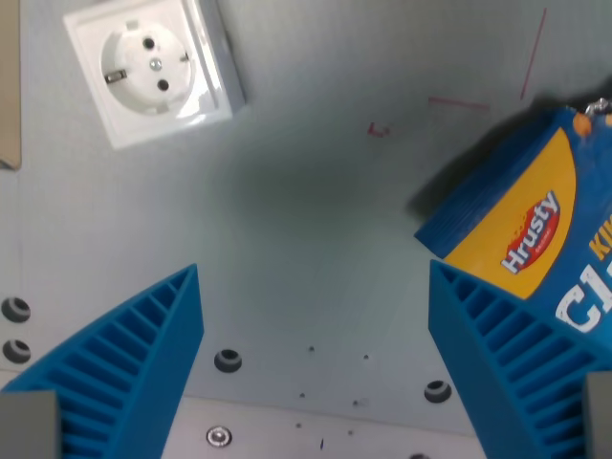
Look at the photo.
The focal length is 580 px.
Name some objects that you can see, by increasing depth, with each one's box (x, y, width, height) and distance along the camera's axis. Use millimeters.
1. white power socket: [64, 0, 180, 148], 277 mm
2. brown cardboard box: [0, 0, 21, 170], 300 mm
3. blue snack bag: [415, 100, 197, 246], 309 mm

